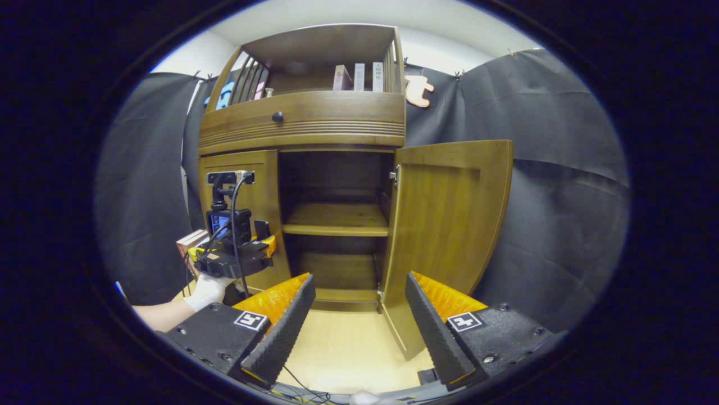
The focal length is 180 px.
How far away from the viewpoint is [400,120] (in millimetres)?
360

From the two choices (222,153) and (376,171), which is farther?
(376,171)

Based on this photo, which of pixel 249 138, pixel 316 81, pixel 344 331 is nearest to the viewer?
pixel 249 138

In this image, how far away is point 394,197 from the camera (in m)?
0.417

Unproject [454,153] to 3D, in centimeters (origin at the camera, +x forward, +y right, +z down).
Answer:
(19.7, 12.0, -7.6)

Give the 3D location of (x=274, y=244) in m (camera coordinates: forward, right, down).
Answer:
(0.411, -0.221, 0.110)

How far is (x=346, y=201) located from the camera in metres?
0.706

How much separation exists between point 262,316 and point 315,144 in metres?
0.373

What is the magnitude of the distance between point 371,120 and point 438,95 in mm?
875

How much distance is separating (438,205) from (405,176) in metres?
0.129

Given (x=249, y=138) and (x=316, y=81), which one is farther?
(x=316, y=81)

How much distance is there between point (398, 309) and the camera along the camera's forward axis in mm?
383

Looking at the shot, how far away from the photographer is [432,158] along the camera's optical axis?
24.9 centimetres

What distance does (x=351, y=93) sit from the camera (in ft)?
1.107

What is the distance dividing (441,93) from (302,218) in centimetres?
114.8

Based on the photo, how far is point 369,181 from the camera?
28.77 inches

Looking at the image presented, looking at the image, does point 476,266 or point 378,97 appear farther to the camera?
point 378,97

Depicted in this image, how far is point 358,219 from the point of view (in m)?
0.519

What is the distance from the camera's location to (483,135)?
0.736 meters

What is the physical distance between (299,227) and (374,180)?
409 millimetres

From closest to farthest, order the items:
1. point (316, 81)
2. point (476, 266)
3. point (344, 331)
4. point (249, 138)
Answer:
point (476, 266)
point (249, 138)
point (344, 331)
point (316, 81)

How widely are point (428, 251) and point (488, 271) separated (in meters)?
0.768

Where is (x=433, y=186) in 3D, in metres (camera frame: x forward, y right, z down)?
(0.259, 0.113, -0.035)
